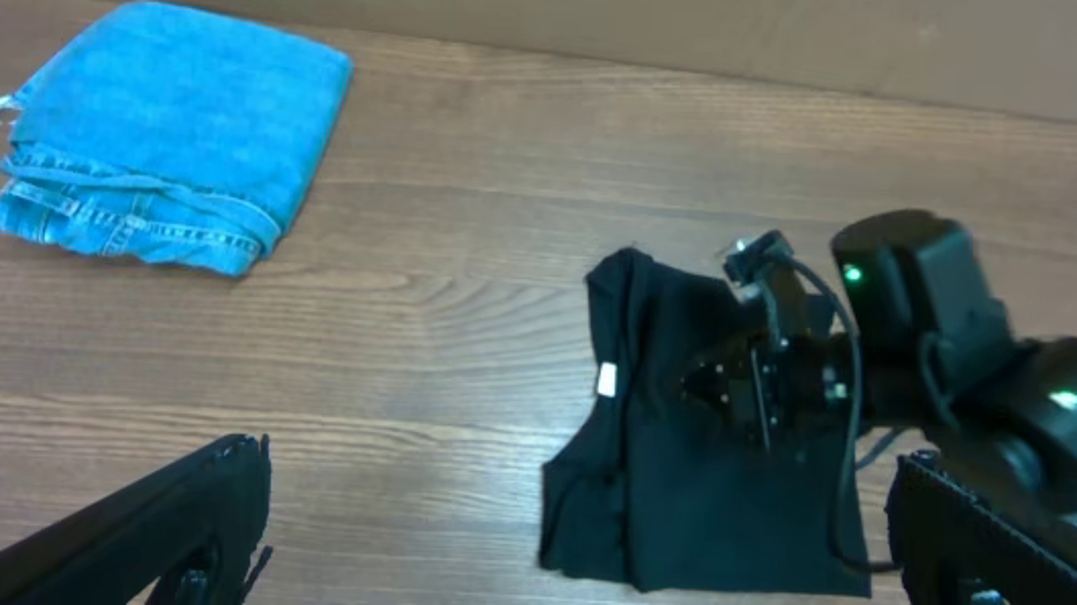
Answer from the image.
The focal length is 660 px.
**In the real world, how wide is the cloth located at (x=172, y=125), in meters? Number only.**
0.286

